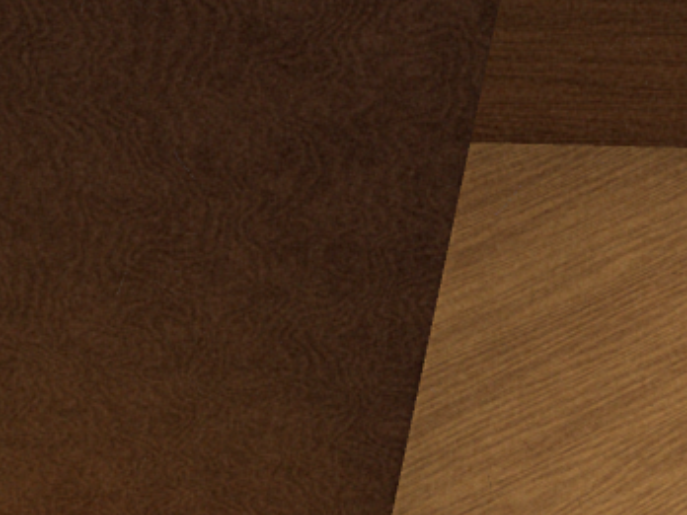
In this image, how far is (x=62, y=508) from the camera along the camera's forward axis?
1.620 feet

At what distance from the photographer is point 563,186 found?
69.6 cm

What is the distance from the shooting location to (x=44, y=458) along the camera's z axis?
0.460 metres

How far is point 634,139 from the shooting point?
0.712m

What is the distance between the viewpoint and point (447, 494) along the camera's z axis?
1.843 ft

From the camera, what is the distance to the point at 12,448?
45.2cm

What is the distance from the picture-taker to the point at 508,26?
2.089 feet
